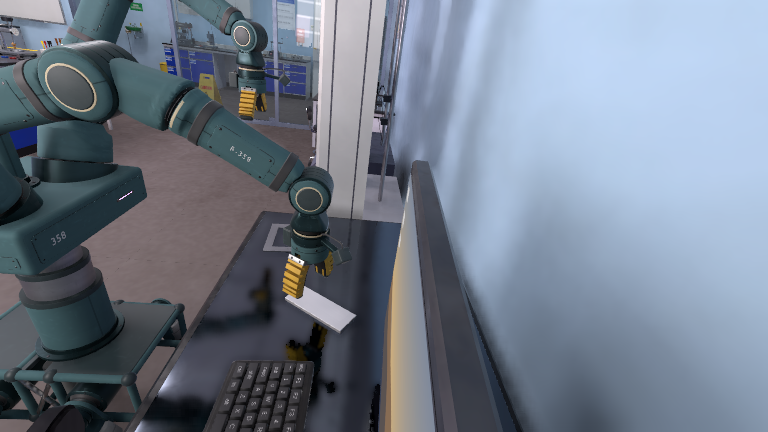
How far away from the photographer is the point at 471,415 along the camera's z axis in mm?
131

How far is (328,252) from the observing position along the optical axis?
62.2cm

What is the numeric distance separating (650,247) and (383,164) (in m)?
1.071

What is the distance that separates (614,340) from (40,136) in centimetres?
121.0

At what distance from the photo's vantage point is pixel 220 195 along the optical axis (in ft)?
9.553

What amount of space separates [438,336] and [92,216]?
3.056 ft

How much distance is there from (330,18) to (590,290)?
2.707 ft

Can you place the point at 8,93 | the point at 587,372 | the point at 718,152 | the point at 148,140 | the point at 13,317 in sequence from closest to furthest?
the point at 718,152, the point at 587,372, the point at 8,93, the point at 13,317, the point at 148,140

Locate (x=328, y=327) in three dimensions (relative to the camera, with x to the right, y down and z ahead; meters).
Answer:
(-0.110, 0.221, 0.650)

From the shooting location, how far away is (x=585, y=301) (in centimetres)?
43.5

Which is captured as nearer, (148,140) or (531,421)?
(531,421)

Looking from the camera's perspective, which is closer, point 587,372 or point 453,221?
point 587,372

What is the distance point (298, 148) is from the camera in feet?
14.382

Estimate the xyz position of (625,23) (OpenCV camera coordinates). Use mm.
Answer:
(302, -241, 410)

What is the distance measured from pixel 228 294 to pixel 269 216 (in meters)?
0.353

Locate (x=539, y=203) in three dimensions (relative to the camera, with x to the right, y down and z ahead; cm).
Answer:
(26.7, -2.1, 56.3)

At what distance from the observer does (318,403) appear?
0.513 m

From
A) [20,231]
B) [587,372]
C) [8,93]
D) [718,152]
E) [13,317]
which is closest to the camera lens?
[718,152]

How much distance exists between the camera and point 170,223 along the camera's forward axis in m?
2.421

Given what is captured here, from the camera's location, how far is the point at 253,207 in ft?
9.169

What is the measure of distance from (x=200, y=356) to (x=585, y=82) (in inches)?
29.44

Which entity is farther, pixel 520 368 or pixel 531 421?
pixel 520 368

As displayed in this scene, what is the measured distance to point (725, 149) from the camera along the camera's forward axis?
0.939ft
